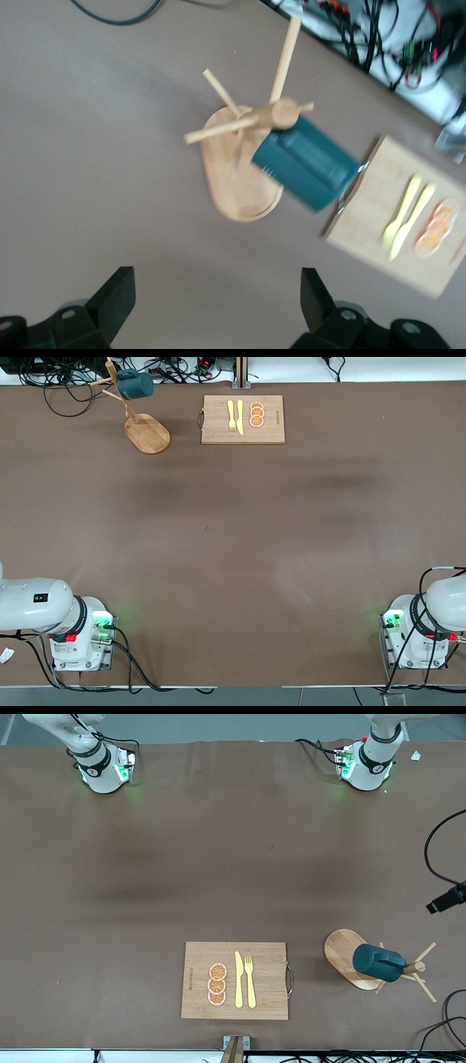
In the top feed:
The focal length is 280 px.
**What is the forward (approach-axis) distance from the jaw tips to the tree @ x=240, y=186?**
Around 36.9 centimeters forward.

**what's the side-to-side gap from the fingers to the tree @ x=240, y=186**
Approximately 2.0 centimeters to the right.

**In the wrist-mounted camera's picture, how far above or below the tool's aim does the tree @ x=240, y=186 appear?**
1.5 centimeters up.

